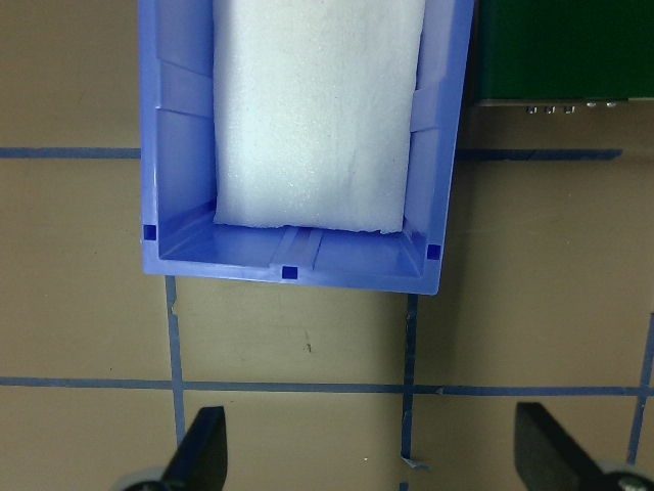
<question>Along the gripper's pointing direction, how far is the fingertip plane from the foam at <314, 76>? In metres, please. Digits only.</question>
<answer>0.242</answer>
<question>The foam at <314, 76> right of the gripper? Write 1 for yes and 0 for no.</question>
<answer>0</answer>
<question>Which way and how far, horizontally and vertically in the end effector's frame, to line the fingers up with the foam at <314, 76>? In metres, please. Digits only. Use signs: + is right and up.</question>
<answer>(-0.027, 0.169)</answer>
